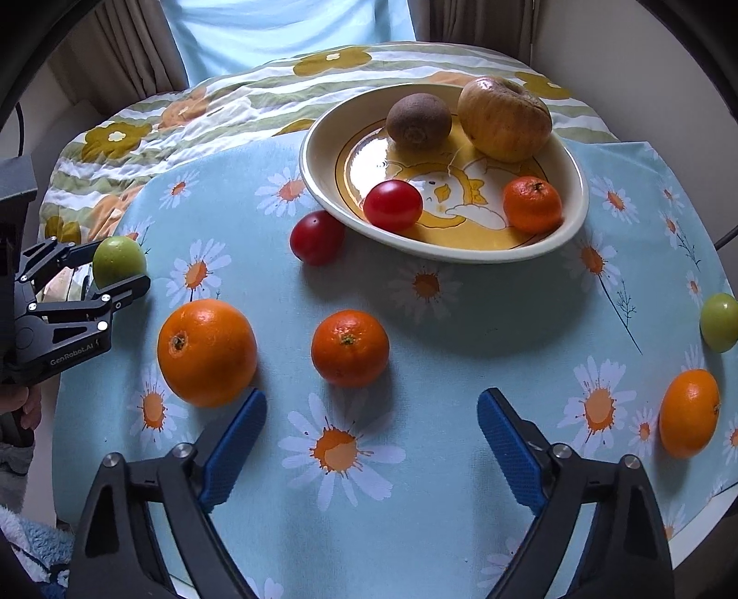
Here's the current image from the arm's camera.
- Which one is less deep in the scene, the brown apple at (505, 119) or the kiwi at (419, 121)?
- the brown apple
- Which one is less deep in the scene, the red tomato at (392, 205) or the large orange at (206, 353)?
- the large orange
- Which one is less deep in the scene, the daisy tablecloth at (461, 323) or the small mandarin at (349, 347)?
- the small mandarin
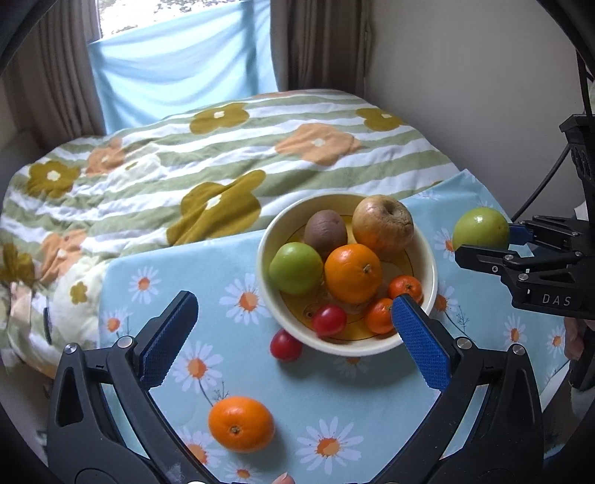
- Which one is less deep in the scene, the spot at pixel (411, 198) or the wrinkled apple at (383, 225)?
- the wrinkled apple at (383, 225)
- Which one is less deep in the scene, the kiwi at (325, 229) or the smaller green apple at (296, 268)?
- the smaller green apple
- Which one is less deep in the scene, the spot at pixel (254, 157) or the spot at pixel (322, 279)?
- the spot at pixel (322, 279)
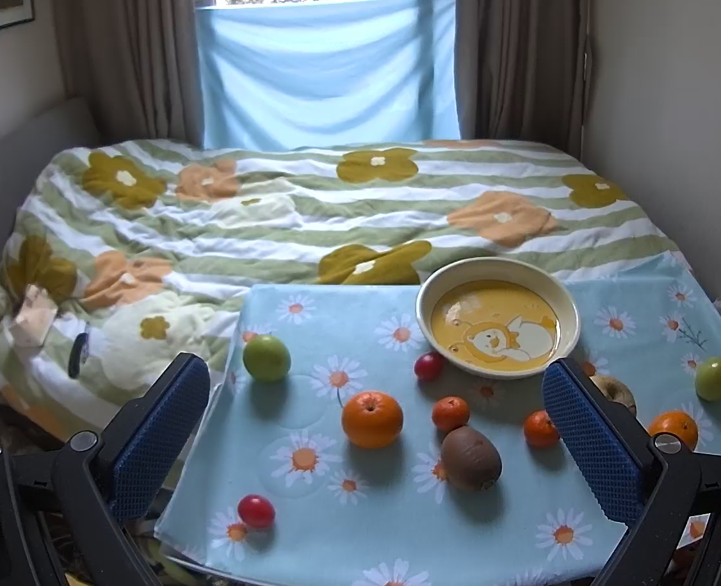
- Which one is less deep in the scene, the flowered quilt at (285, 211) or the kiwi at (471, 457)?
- the kiwi
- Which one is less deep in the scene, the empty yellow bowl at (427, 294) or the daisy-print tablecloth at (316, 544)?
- the daisy-print tablecloth
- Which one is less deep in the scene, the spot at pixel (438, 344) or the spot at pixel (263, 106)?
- the spot at pixel (438, 344)
